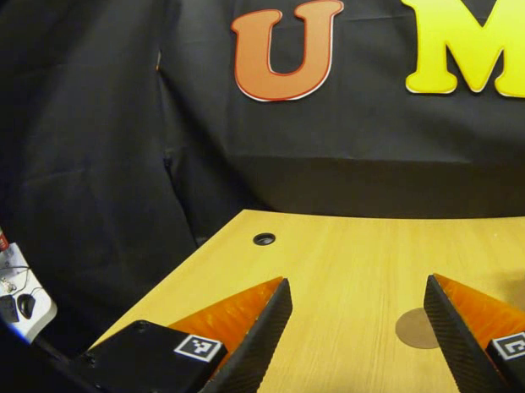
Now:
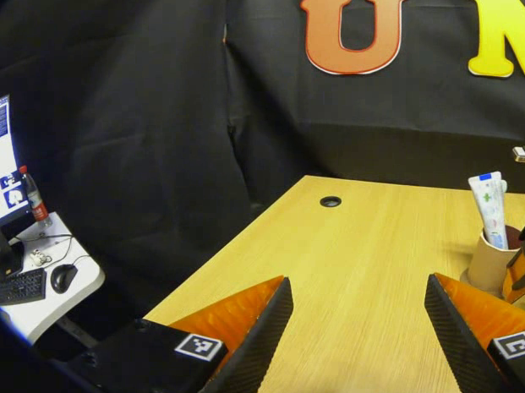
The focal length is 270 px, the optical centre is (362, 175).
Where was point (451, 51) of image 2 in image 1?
[387, 68]
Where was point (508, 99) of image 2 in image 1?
[452, 117]
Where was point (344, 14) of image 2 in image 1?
[274, 34]
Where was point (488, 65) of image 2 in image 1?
[428, 81]
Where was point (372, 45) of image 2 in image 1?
[301, 66]
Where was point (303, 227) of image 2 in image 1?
[235, 265]
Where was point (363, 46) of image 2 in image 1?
[292, 69]
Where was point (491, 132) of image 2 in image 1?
[434, 156]
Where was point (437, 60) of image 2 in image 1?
[372, 79]
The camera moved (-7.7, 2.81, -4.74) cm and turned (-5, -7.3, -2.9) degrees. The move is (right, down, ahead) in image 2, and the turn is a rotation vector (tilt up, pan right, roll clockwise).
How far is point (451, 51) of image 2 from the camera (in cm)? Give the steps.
Match in image 1: (387, 68)
Lens distortion: too large to triangulate
Estimated depth ≈ 55.8 cm
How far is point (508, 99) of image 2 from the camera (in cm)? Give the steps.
Match in image 1: (452, 117)
Lens distortion: too large to triangulate
Estimated depth ≈ 56.0 cm
